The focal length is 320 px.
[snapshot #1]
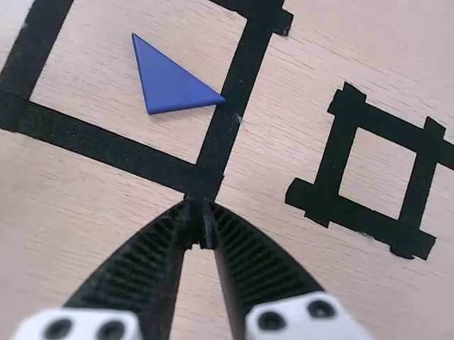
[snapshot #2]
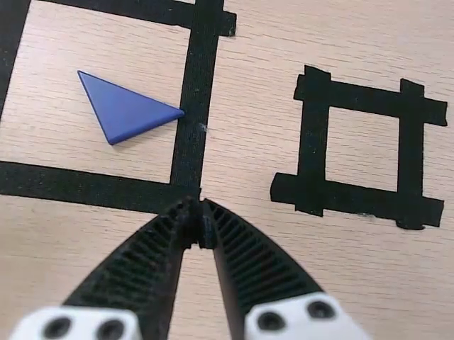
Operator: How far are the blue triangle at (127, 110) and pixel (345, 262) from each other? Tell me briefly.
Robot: Between the blue triangle at (127, 110) and pixel (345, 262), the distance is 0.159 metres.
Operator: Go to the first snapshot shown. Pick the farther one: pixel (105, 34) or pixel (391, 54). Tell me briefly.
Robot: Between pixel (105, 34) and pixel (391, 54), the one lying at greater depth is pixel (391, 54).
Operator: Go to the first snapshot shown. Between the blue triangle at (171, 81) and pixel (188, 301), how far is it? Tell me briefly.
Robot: The Euclidean distance from pixel (188, 301) to the blue triangle at (171, 81) measures 0.130 metres.
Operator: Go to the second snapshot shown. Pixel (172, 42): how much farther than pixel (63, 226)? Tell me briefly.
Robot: Seen from the camera, pixel (172, 42) lies further off than pixel (63, 226) by about 0.028 metres.
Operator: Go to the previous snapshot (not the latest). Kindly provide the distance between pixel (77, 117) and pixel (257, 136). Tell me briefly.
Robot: The 3D distance between pixel (77, 117) and pixel (257, 136) comes to 0.109 metres.
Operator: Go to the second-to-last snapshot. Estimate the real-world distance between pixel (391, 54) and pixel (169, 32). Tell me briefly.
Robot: As the crow flies, pixel (391, 54) to pixel (169, 32) is 0.158 metres.
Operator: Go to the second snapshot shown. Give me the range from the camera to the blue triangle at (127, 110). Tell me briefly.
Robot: The blue triangle at (127, 110) is at a depth of 0.188 metres.
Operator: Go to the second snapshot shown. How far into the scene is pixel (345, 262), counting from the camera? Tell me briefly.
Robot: The distance between the lens and pixel (345, 262) is 0.197 metres.
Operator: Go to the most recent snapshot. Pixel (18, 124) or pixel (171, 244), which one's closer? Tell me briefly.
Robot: Pixel (171, 244) and pixel (18, 124) differ in depth, and the closer of them is pixel (171, 244).
